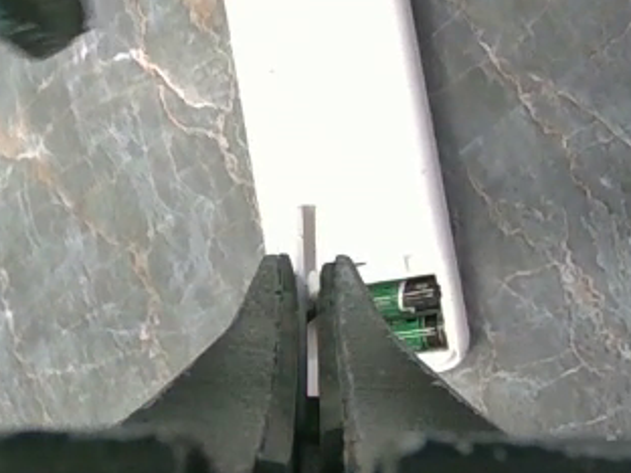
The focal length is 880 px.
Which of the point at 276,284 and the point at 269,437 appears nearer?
the point at 269,437

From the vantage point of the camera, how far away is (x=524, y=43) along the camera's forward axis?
0.25m

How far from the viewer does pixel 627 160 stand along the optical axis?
24.3cm

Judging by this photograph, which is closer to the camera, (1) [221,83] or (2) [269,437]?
(2) [269,437]

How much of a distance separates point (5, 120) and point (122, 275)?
0.07 metres

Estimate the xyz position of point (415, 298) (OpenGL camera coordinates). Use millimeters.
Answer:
(28, -17, -250)

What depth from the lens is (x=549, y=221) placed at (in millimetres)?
251

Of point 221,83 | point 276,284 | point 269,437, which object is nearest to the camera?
point 269,437

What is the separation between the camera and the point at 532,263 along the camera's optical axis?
0.829 feet

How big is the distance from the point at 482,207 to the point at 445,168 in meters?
0.02

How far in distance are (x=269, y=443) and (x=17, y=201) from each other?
0.25 metres

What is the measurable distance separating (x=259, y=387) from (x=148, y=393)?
0.21m

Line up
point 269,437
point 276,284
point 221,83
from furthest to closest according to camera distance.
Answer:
point 221,83 > point 276,284 > point 269,437

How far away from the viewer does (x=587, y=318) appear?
0.816 ft

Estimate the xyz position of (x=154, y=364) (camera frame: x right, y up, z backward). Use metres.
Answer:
(-0.053, -0.042, -0.291)

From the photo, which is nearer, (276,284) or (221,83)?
(276,284)

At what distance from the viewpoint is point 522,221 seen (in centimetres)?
25.3

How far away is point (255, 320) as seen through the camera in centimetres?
11.3

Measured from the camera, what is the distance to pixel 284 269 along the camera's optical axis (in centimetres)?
13.6

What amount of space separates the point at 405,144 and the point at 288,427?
0.17 meters

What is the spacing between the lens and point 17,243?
30.7cm

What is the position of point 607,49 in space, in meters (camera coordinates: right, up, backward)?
(0.083, 0.053, -0.244)

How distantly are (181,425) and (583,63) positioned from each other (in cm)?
20.0
